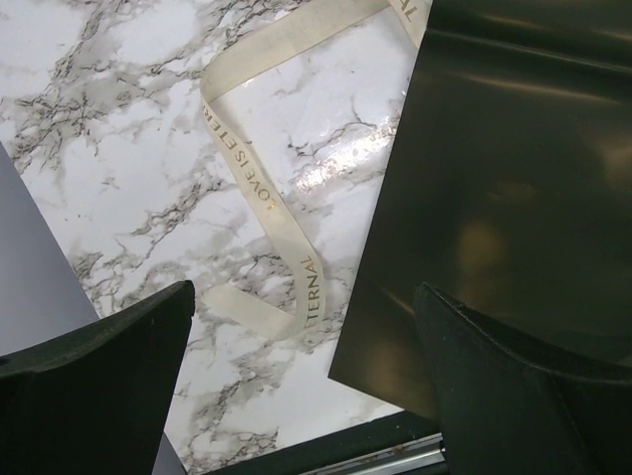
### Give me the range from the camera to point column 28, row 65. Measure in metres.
About 0.34 metres from the camera.

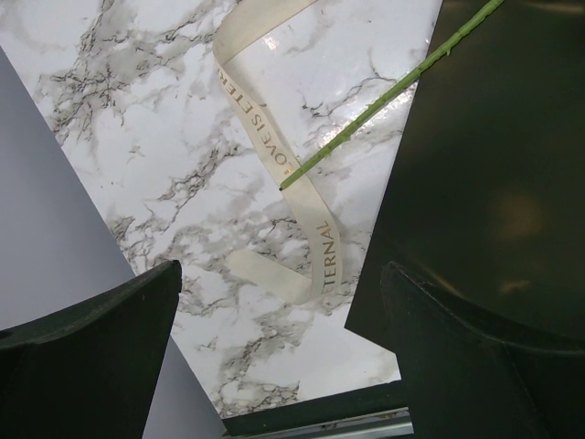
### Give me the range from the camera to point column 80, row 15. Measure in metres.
About 0.31 metres from the camera.

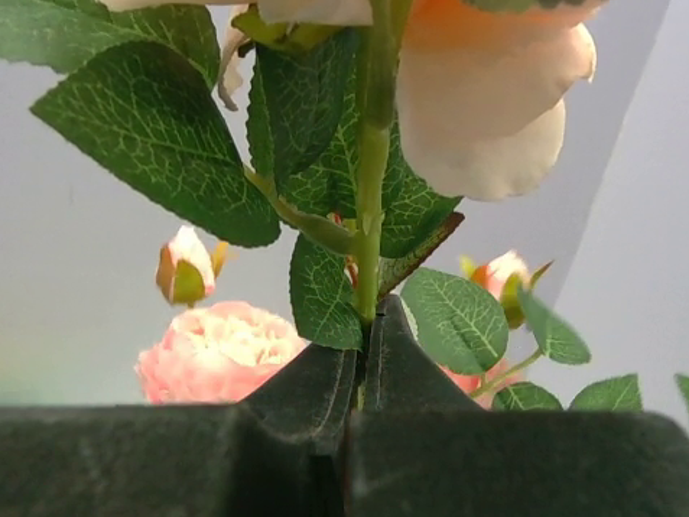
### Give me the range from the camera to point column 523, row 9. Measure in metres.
About 0.06 metres from the camera.

